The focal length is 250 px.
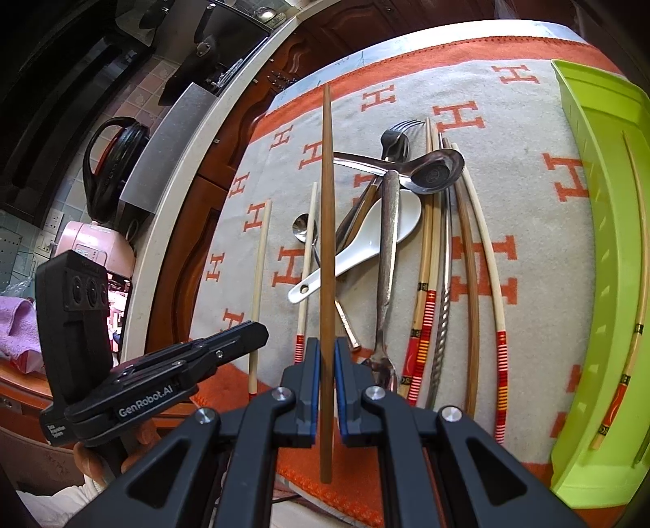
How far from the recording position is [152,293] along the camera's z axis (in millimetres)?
377

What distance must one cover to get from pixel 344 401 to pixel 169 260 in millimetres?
465

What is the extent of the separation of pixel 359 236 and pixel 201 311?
28.5 cm

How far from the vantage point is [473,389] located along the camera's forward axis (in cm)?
11.8

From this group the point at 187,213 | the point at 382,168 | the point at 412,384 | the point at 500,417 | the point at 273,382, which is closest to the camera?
the point at 500,417

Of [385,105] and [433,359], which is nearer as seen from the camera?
[433,359]

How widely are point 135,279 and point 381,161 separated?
0.459 m

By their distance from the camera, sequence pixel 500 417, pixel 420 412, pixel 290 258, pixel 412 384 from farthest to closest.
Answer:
pixel 290 258
pixel 412 384
pixel 500 417
pixel 420 412

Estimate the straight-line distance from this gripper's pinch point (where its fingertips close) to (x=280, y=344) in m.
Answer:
0.109

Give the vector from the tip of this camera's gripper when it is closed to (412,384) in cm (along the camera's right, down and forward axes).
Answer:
(5.4, 3.0, 1.2)

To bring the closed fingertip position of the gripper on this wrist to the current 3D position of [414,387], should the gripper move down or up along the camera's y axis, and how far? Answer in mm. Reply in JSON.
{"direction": "down", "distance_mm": 31}

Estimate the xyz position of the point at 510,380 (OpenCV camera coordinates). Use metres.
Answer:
(0.108, 0.059, 0.107)

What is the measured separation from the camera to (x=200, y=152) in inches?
16.42

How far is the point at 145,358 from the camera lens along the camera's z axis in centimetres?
14.4

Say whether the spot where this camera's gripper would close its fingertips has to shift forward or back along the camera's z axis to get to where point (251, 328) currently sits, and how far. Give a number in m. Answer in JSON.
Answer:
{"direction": "forward", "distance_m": 0.033}

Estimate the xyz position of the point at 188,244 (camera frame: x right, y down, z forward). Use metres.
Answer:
(-0.278, -0.072, 0.446)

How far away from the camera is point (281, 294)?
24.4 centimetres

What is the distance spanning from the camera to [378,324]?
0.164 m

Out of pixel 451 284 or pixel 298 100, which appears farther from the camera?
pixel 298 100

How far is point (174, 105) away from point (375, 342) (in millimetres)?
627

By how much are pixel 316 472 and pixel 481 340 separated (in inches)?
6.51

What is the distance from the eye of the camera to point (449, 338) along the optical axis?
139mm

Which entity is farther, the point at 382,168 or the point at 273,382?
the point at 273,382

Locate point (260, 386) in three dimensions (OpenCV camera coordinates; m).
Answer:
(-0.066, 0.106, 0.228)

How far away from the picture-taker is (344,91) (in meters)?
0.288

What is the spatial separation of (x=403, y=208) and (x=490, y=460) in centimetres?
16.8

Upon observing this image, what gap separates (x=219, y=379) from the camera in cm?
27.5
